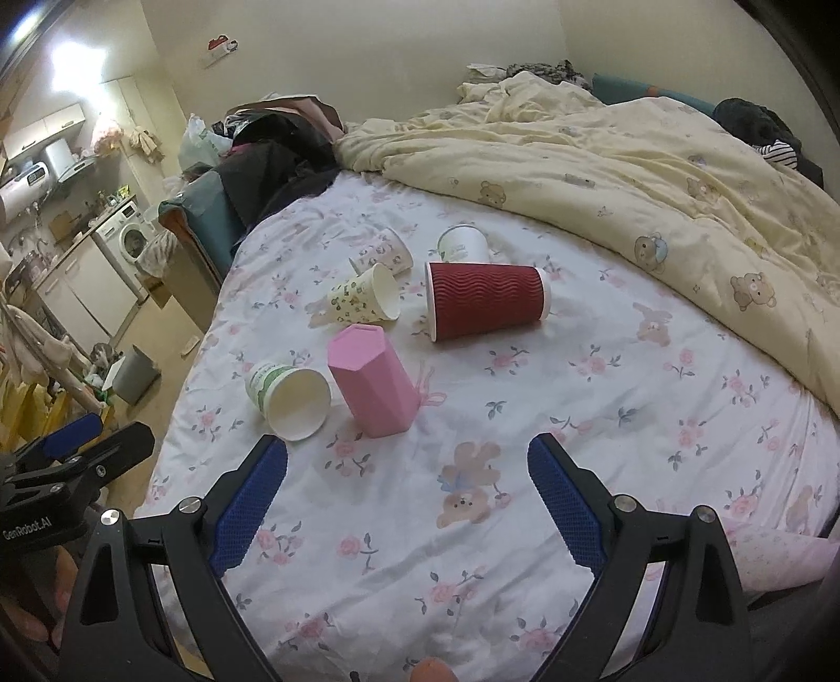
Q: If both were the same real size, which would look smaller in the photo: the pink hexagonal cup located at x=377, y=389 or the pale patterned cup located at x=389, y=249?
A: the pale patterned cup
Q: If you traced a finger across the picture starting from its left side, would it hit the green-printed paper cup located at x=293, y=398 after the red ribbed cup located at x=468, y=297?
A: no
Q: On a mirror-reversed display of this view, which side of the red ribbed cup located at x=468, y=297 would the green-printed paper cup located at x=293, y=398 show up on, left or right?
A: right
